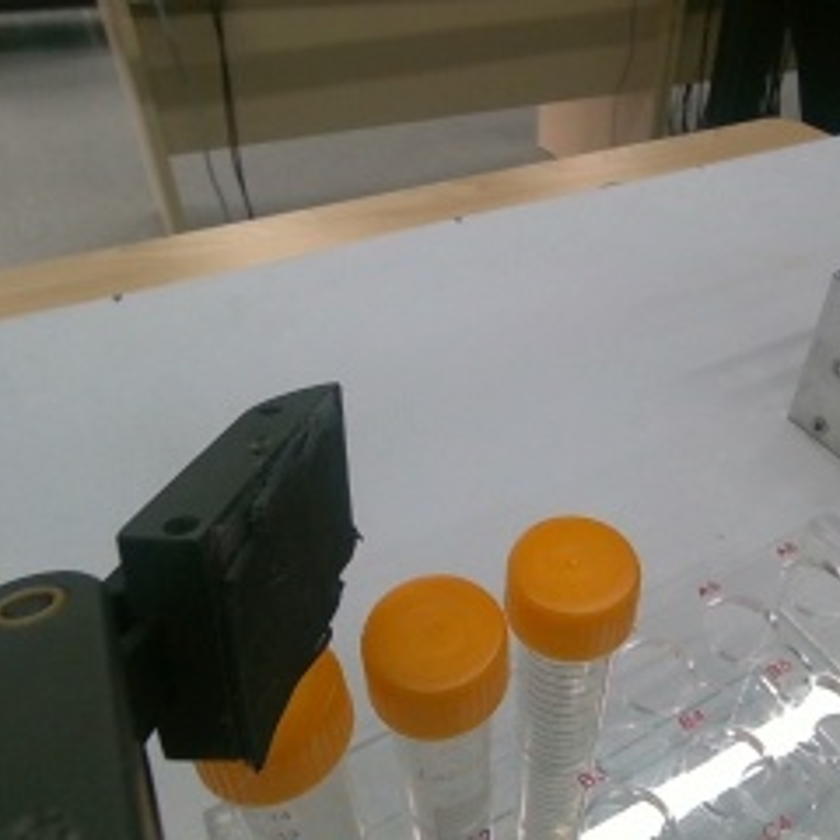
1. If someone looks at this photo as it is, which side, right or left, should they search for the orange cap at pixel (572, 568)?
Right.
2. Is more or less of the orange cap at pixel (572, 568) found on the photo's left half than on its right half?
Less.
